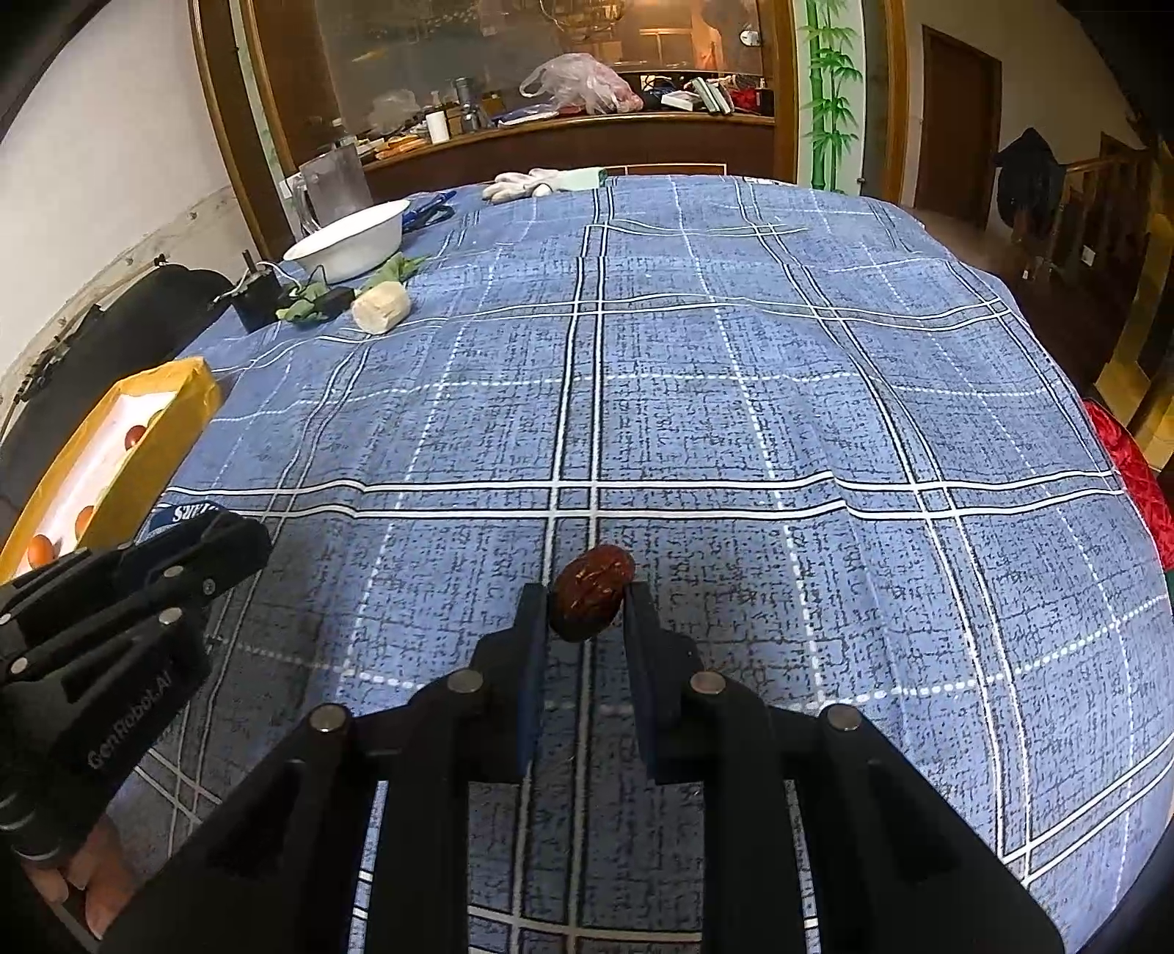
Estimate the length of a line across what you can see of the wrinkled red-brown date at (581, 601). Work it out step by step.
Physical size ≈ 2.8 cm
Edge pixels: (563, 639), (611, 544)
Apparent size = √((611 - 563)² + (639 - 544)²) = 106 px
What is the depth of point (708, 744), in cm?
6.3
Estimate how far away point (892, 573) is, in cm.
12.1
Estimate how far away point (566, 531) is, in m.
0.152
